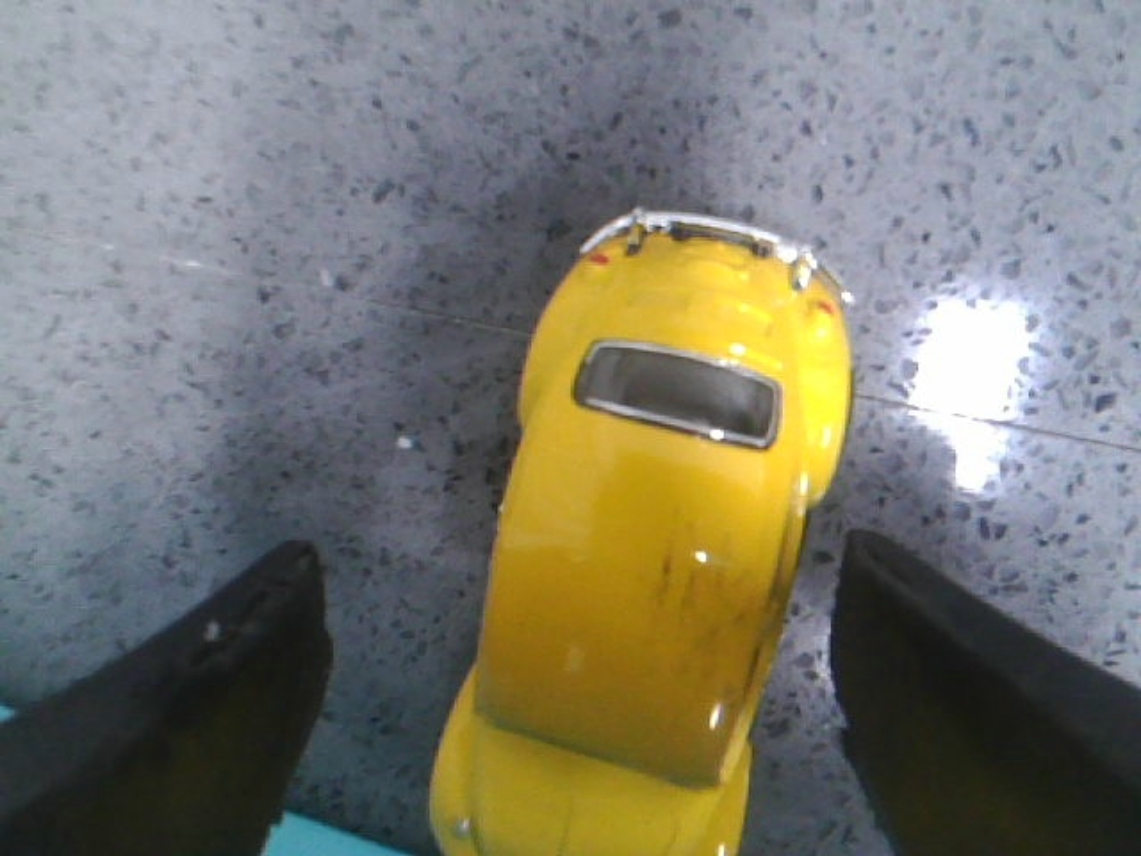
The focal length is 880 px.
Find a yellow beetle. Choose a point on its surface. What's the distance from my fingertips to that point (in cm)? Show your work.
Where the fingertips would meet: at (568, 642), depth ≈ 11.6 cm
Yellow beetle: at (649, 555), depth ≈ 10.4 cm
Ahead = object depth - fingertip depth = 10.4 - 11.6 = -1.2 cm
Right of the fingertips ≈ 1.0 cm
Down from the fingertips ≈ -1.4 cm
Distance = sqrt(ahead^2 + right^2 + down^2) = sqrt((-1.2)^2 + 1.0^2 + (-1.4)^2) = 2.1 cm
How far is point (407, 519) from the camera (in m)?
0.151
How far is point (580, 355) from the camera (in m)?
0.113
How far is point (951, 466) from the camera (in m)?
0.135
